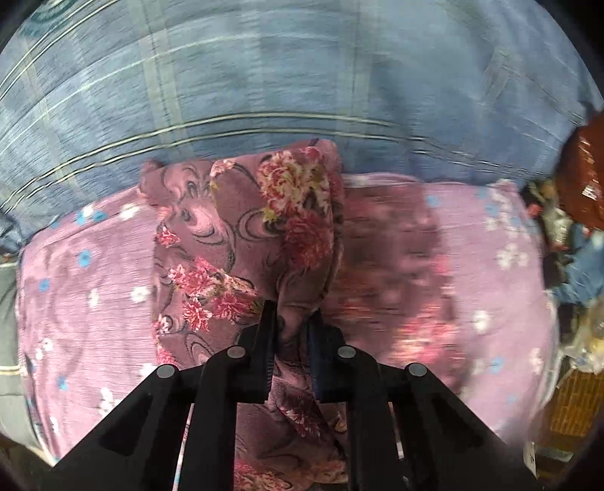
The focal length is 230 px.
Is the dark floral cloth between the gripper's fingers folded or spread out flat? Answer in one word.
Folded
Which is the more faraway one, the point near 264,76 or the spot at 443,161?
The spot at 443,161.
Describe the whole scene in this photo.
A black two-fingered gripper reaches in from the bottom towards a dusky pink cloth printed with flowers. The cloth lies on a lighter pink fabric with small white and blue flowers, and faded blue fabric with pale stitching runs across the top. A few cluttered items can be seen along the right edge.
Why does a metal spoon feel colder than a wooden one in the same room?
Metal conducts heat away from your hand faster than wood does.
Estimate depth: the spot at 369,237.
196 mm.
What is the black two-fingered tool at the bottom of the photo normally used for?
Gripping and picking things up
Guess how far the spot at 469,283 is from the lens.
179 mm.
